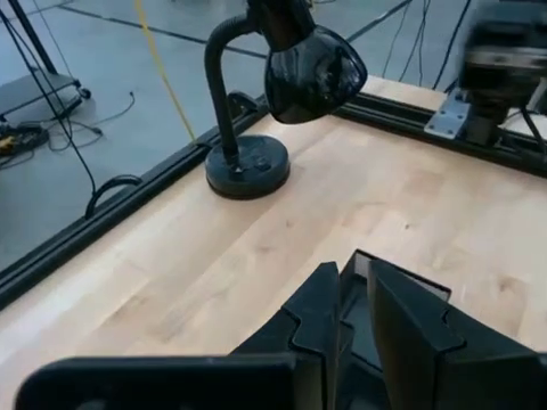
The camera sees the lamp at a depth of 41.2 cm.
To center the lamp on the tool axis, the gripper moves 1.0 cm left and 5.5 cm up.
